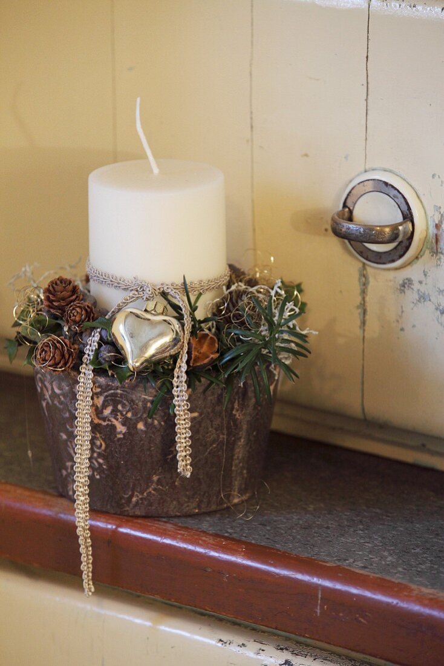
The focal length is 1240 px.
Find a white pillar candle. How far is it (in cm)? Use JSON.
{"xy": [156, 222], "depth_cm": 68.0}
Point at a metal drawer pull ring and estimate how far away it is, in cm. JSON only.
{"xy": [369, 230], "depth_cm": 70.8}
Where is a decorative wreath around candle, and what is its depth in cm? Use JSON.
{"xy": [158, 349], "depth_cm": 65.3}
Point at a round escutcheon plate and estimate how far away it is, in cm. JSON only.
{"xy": [385, 211], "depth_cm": 73.2}
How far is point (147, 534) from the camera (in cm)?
69.6
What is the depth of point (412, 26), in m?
0.700
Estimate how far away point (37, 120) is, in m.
0.837
